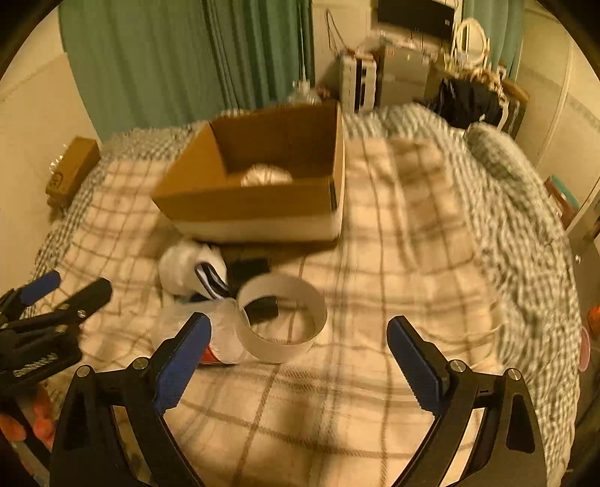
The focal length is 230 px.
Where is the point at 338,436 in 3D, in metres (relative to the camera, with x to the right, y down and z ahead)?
(0.027, 0.128, 0.118)

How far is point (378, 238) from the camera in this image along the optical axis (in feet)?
0.897

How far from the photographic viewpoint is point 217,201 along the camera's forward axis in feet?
0.714

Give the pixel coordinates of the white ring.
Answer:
(281,318)

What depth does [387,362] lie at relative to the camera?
172 mm

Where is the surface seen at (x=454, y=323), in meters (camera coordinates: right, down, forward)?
(0.157, 0.074, 0.185)

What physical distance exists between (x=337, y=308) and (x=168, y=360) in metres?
0.176

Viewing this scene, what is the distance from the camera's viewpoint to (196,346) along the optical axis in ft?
0.293

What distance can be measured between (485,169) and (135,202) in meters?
0.738

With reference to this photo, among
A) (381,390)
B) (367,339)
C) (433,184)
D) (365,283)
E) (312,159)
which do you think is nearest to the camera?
(381,390)

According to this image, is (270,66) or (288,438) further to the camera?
(270,66)

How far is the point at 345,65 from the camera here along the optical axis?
49.81 inches

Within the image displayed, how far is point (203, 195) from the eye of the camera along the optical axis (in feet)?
0.702

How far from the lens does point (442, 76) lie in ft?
3.903

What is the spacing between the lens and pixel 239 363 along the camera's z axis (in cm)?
17.9

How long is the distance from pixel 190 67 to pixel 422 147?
5.939 feet

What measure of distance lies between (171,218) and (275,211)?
0.444 feet

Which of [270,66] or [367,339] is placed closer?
[367,339]
